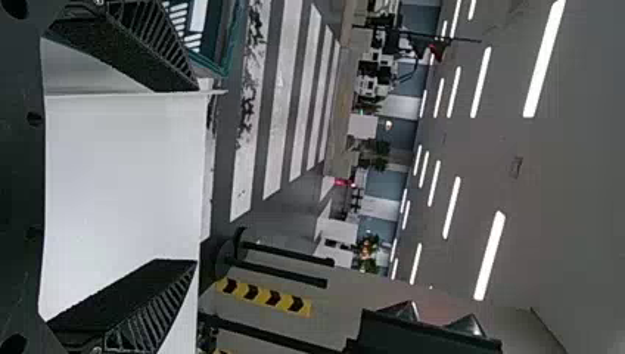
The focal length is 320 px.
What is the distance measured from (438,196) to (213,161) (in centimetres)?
661.9

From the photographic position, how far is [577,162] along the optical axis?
264.0 cm

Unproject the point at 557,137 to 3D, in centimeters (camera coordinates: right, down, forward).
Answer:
(231.2, -35.5, 298.5)

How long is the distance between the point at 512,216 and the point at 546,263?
0.90m

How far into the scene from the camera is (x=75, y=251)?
416mm

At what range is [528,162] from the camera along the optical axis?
11.430ft

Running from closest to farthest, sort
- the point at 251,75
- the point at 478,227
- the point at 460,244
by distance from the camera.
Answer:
the point at 251,75 → the point at 478,227 → the point at 460,244

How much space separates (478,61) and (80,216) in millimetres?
7267

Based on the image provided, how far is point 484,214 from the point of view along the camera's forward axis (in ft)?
14.79

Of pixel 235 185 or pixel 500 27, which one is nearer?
pixel 235 185

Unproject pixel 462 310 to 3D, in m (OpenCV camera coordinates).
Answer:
(1.282, 1.160, 2.724)

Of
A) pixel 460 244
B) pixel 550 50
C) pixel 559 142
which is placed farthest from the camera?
pixel 460 244

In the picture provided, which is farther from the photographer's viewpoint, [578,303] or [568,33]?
[568,33]

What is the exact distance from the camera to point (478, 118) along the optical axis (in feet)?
18.48

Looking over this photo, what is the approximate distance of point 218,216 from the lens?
2.47 meters

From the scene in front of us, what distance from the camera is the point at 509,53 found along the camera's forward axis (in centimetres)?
469.3

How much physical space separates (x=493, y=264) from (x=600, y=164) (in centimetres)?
194.4

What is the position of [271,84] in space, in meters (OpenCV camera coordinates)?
(-0.387, -0.862, 3.035)

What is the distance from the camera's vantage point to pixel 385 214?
1283.4 centimetres

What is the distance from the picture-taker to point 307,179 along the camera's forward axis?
17.710 feet

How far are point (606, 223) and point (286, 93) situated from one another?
2930 millimetres

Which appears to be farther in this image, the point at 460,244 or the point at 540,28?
the point at 460,244

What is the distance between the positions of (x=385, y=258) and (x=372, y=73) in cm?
748.7
